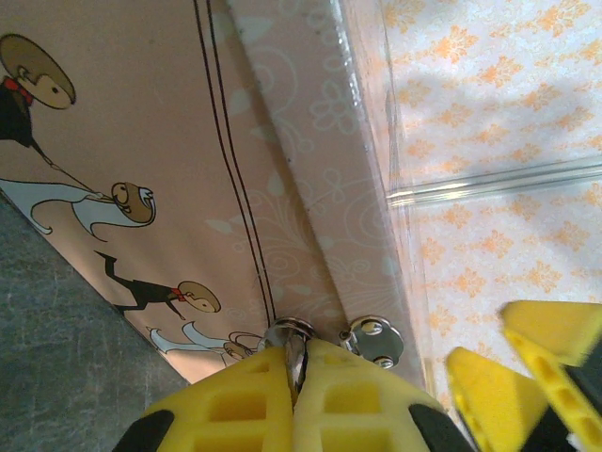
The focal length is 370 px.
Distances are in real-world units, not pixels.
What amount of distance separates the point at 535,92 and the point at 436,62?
0.584ft

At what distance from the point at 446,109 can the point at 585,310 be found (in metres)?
0.520

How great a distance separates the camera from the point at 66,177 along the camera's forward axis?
0.270ft

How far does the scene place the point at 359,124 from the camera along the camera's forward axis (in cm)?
6.2

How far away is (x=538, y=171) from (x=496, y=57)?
31.3 cm

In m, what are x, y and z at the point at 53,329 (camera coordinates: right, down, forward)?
(-0.061, 0.026, 0.093)

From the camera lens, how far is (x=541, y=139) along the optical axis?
0.657m

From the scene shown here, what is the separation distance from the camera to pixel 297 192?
7.2 cm

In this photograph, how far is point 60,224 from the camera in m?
0.091

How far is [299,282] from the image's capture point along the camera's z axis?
0.088 m

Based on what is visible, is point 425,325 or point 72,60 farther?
point 425,325

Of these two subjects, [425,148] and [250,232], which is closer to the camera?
[250,232]

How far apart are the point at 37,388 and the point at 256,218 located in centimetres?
6.7

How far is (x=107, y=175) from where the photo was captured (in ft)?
0.264

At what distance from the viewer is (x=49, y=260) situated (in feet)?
0.308

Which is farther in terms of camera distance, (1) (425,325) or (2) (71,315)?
(1) (425,325)

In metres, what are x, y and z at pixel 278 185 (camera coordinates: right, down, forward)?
(-0.003, -0.008, 0.073)

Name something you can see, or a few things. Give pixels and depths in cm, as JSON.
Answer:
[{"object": "silver clasp plate", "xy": [373, 342], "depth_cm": 9.3}, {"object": "pink picture tin", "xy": [161, 141], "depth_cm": 7.3}]
